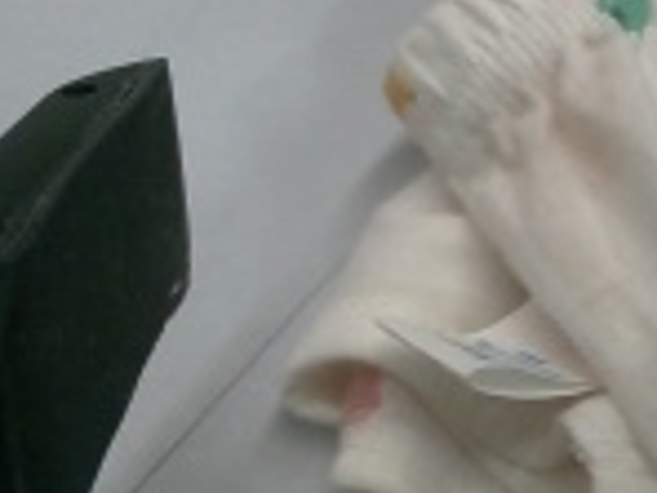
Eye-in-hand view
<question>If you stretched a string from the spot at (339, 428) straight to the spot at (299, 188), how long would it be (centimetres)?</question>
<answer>4.2</answer>
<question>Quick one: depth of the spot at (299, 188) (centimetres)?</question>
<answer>16.6</answer>
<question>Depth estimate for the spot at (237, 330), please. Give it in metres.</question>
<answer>0.154</answer>
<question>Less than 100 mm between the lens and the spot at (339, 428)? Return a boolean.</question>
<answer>False</answer>
